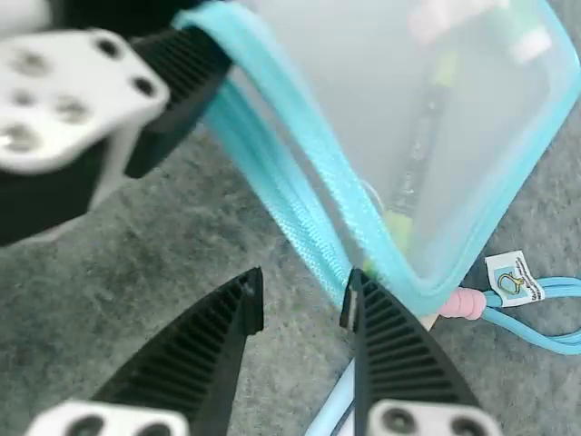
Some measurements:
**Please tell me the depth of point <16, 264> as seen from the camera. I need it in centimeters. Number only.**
20

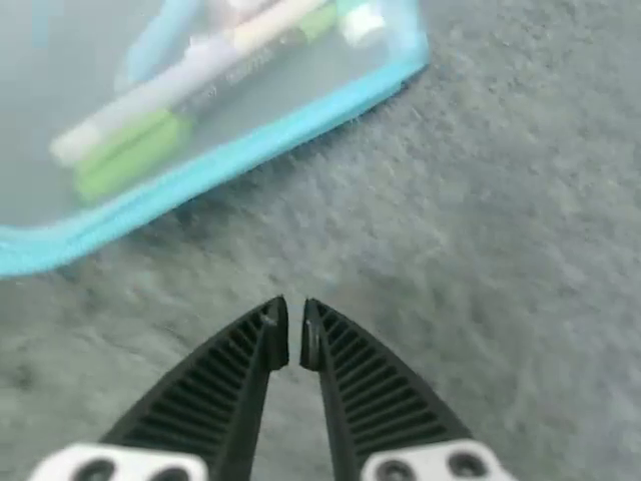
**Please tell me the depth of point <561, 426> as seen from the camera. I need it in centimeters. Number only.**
22

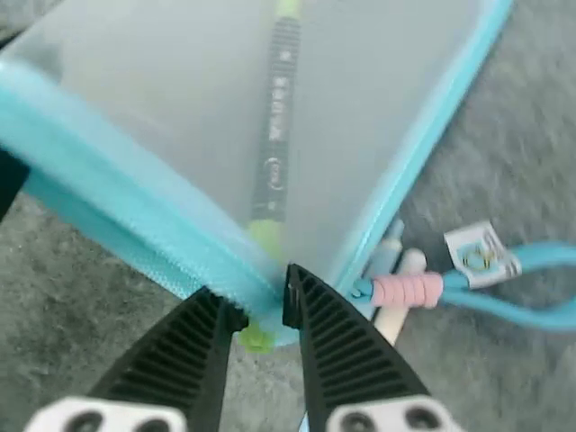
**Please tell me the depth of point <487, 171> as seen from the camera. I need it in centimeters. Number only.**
20

